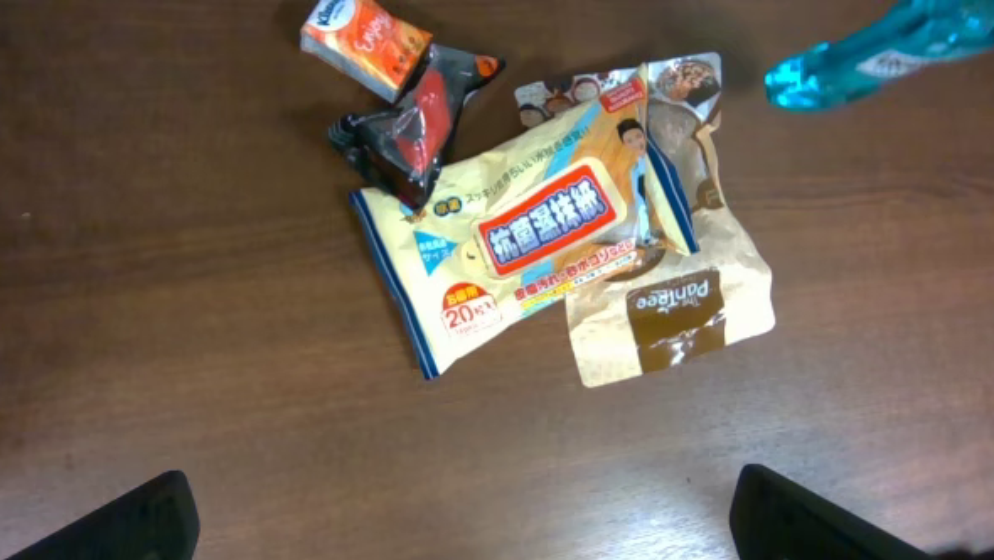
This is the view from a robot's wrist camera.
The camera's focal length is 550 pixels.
Rotate the picture so its left edge becomes the top. Is the blue mouthwash bottle at pixel (932, 31) now above or below the packet at pixel (371, 44)? below
Suppose the packet at pixel (371, 44) gets towed away from the blue mouthwash bottle at pixel (932, 31). Which side of the packet at pixel (371, 44) is at the front, right or left? left
